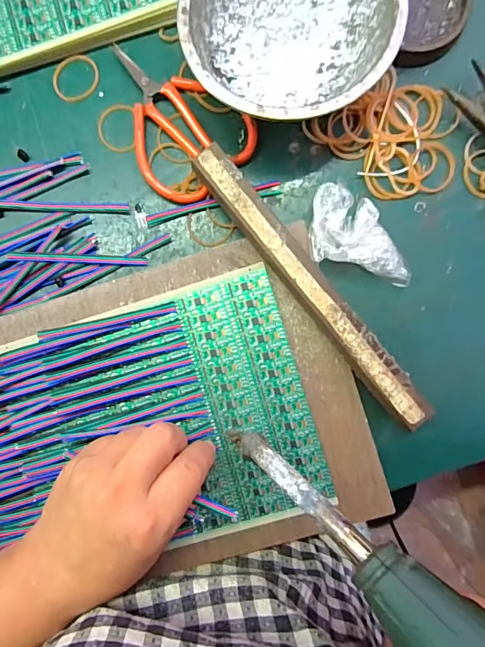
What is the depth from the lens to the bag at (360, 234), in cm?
26.7
